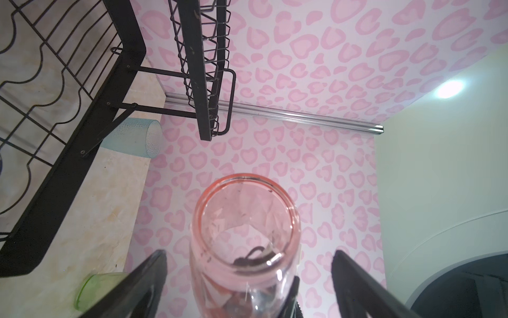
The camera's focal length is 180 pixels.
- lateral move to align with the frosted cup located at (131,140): Left by 22.3 cm
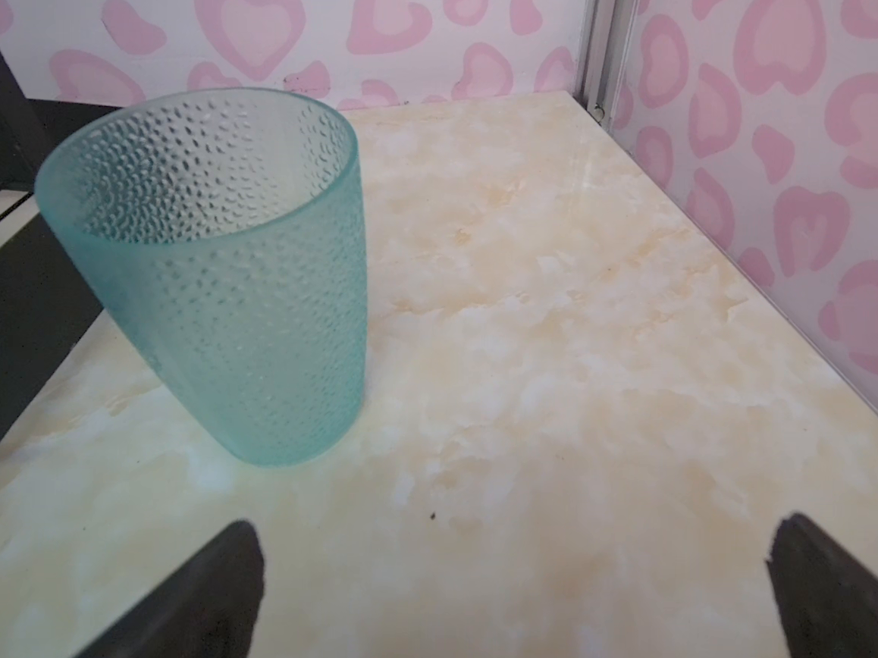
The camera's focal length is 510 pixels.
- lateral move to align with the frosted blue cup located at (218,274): Left by 6.8 cm
